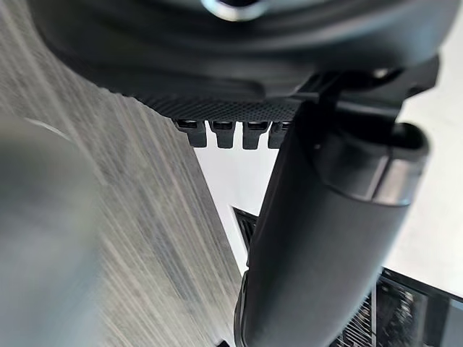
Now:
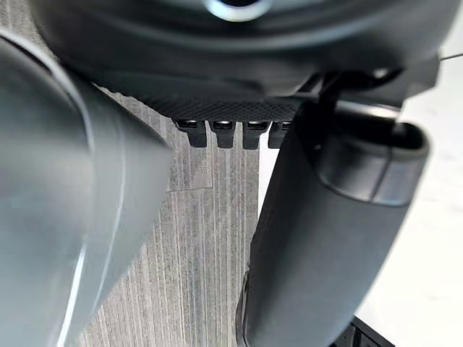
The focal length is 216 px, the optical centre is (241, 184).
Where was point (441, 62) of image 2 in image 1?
hidden
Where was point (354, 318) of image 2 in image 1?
hidden
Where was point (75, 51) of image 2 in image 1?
on the gripper
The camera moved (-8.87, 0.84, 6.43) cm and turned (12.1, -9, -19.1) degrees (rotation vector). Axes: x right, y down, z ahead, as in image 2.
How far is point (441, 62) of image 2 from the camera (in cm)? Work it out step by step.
In image 1: hidden, so can't triangulate
Depth by eye ≈ 25.5 cm
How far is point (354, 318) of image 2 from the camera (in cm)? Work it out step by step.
In image 1: hidden, so can't triangulate
Depth by eye ≈ 40.8 cm
